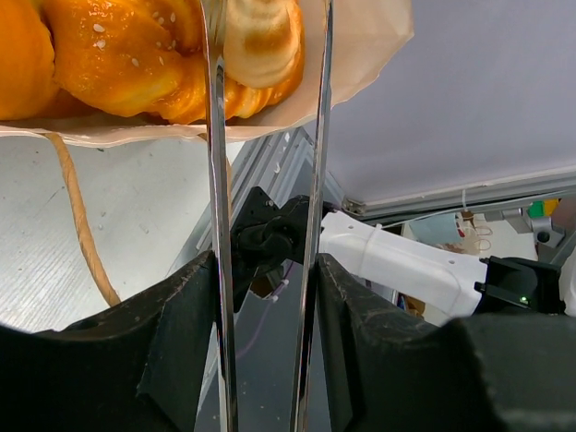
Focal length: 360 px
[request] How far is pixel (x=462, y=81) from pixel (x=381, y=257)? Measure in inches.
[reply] 13.0 inches
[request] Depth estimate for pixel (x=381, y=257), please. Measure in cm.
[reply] 42.1 centimeters
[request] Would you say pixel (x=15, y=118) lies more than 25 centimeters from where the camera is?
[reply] nope
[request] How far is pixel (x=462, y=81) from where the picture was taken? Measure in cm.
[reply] 56.1 centimeters
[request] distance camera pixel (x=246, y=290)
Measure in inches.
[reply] 21.4 inches
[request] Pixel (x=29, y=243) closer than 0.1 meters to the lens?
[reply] nope
